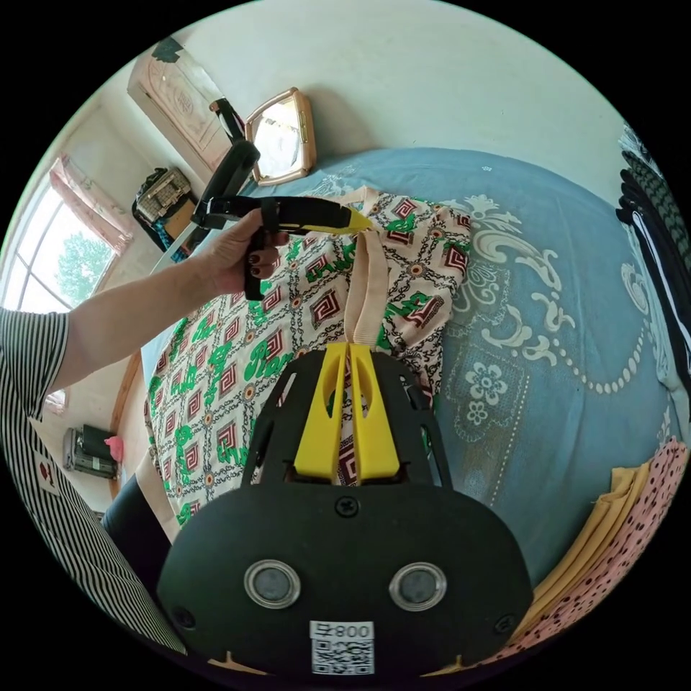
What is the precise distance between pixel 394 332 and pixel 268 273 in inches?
6.25

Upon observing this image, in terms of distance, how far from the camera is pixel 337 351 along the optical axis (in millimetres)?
110

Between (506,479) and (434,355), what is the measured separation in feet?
0.377

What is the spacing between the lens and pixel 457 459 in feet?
0.408

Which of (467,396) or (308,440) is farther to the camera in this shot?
(467,396)

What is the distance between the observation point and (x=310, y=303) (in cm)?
23.5

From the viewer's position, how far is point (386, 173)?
0.319 meters

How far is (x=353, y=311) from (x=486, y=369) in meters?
0.132

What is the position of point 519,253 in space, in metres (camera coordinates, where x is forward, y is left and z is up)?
(0.166, -0.195, 0.113)

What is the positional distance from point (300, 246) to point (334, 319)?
0.565ft

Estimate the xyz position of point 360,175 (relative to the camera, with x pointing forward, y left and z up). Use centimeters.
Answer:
(34.8, -2.6, 39.2)

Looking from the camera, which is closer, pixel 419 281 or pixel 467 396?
pixel 467 396

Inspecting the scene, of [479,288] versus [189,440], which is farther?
[189,440]

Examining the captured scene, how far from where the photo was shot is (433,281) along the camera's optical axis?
7.20 inches

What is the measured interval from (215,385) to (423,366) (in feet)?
0.868

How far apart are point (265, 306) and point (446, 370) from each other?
0.240m

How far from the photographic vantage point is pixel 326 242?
27.3 centimetres

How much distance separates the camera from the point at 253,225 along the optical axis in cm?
16.2

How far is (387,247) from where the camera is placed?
0.730 feet

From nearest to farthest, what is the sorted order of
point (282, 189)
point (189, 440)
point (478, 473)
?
point (478, 473) → point (189, 440) → point (282, 189)

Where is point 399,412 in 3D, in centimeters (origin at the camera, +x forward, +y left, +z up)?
(7.7, -2.1, -2.4)

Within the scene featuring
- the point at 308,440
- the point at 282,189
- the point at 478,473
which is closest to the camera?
the point at 308,440

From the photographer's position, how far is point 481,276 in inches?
6.88
